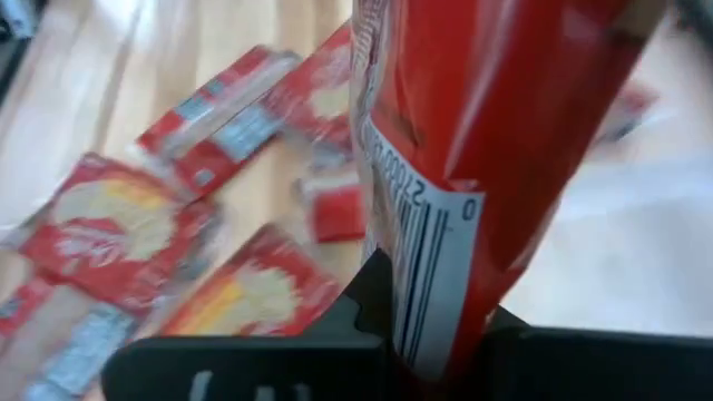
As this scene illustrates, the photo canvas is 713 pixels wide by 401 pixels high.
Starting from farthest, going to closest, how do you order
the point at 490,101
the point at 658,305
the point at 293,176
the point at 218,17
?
the point at 218,17
the point at 293,176
the point at 658,305
the point at 490,101

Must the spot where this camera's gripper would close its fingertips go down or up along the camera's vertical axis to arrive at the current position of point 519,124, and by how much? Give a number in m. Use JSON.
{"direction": "up", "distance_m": 0.029}

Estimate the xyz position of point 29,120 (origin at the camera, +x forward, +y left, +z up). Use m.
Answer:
(0.392, 0.365, 0.090)

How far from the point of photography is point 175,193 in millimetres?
319

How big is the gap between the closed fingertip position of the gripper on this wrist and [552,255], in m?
0.204

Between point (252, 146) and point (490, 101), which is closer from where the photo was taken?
point (490, 101)

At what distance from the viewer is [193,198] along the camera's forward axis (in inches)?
12.43

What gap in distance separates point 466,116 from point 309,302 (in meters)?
0.231

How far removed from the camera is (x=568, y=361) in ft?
0.116

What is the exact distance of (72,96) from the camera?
40.4 centimetres

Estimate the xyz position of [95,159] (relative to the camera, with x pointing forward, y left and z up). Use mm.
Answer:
(338, 252, 40)

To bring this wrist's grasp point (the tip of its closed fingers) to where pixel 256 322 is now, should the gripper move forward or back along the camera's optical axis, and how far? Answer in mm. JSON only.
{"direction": "forward", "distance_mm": 144}

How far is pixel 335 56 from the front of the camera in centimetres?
37.8

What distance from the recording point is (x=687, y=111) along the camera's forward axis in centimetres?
31.1

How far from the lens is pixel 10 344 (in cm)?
25.3

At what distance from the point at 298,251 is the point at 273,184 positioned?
0.077m

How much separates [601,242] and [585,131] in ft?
0.865

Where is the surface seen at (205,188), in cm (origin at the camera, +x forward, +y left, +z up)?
(32.0, 13.8, 1.2)

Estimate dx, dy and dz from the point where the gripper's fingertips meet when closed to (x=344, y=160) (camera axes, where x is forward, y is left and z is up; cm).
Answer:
(21.1, 2.3, 5.5)

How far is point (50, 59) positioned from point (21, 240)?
275 mm

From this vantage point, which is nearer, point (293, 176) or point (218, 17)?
point (293, 176)

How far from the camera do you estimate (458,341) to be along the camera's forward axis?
58 millimetres

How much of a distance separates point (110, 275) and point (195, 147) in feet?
0.427

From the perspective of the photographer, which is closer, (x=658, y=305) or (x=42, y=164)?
(x=658, y=305)

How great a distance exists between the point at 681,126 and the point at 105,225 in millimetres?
499

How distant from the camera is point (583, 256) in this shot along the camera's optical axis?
0.853 ft

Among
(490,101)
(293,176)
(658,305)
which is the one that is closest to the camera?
(490,101)
